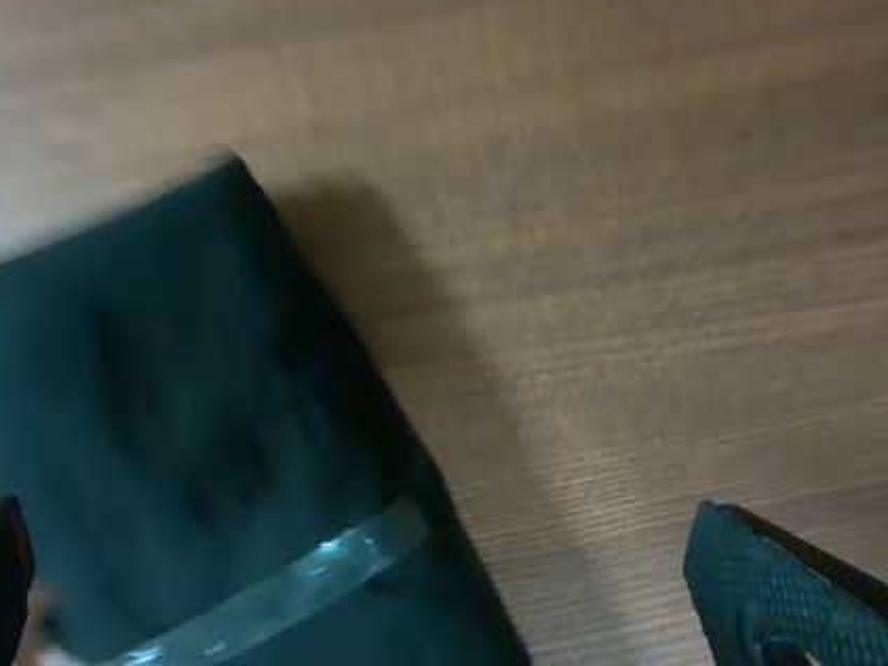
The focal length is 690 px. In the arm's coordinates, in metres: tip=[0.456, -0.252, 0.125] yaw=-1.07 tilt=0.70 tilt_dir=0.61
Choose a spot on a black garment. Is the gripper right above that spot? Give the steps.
Black garment: pixel (201, 441)
Where the gripper would land: (405, 506)
Gap right in the image ≈ -0.050 m
Gap up in the image ≈ 0.016 m
Image right, in the arm's axes = (cos(yaw), sin(yaw)) = (cos(-1.07), sin(-1.07)) = (0.480, -0.877)
Image up, in the arm's axes = (-sin(yaw), cos(yaw)) = (0.877, 0.480)
Move = gap right · image right + gap up · image up = -0.050 · (0.480, -0.877) + 0.016 · (0.877, 0.480) = (-0.010, 0.052) m
Goal = tip + move = (0.456, -0.252) + (-0.010, 0.052) = (0.446, -0.200) m
Length of the move = √((-0.010)² + 0.052²) = 0.053 m
Lined up (within 0.02 m)? 0.053 ≥ 0.02, so no
